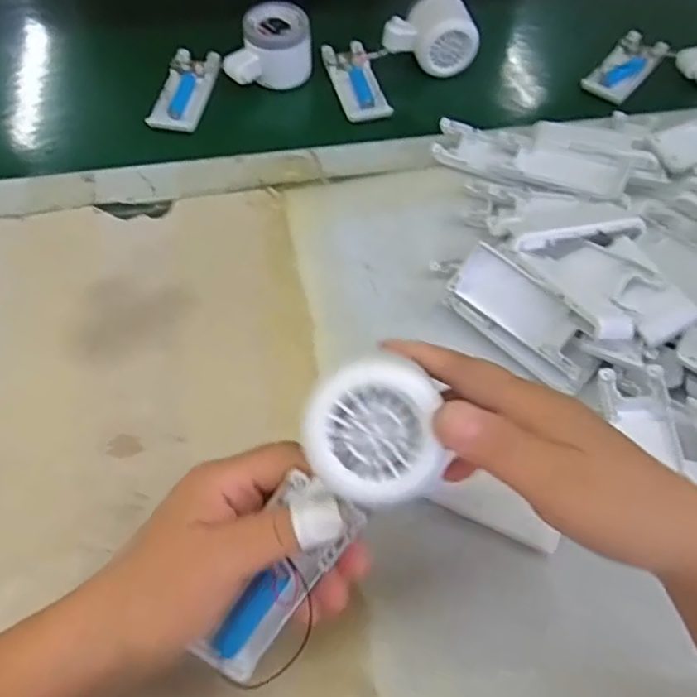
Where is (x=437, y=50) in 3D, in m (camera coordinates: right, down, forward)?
(0.083, -0.277, 0.575)

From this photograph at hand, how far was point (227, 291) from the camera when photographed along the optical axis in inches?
17.90

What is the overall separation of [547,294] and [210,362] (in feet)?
0.76

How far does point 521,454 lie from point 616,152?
36.9 centimetres

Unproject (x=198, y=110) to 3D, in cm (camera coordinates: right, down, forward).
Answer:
(-13.9, -22.0, 57.2)

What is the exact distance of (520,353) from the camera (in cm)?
42.4

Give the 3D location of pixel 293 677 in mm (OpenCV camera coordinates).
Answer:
(-30, 177, 333)

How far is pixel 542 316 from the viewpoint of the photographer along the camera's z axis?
16.34 inches

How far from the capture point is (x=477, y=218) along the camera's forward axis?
48.6 cm

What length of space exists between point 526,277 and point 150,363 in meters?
0.26

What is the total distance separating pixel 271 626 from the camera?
11.32 inches

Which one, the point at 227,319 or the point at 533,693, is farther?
the point at 227,319

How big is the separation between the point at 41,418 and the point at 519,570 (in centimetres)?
31.0

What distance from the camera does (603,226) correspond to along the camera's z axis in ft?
1.44

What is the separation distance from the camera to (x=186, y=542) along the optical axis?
0.792 ft

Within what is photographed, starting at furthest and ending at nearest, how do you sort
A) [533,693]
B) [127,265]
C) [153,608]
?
[127,265] → [533,693] → [153,608]

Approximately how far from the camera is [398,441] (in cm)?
23.9

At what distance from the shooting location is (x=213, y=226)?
0.49 metres

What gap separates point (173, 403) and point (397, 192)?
9.61 inches

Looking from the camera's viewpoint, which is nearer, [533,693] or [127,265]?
[533,693]

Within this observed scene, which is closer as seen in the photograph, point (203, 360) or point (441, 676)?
point (441, 676)

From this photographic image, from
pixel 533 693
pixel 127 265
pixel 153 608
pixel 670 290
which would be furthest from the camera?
pixel 127 265

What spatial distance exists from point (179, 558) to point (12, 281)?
1.000 feet
